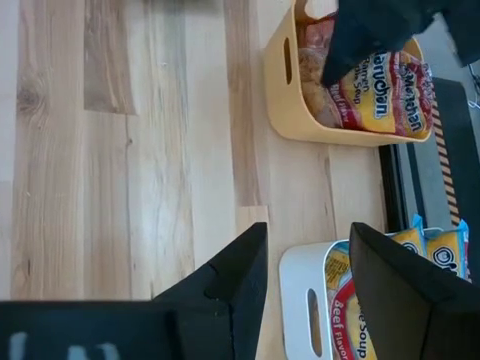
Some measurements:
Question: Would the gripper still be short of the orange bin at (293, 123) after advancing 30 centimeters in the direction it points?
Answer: Nope.

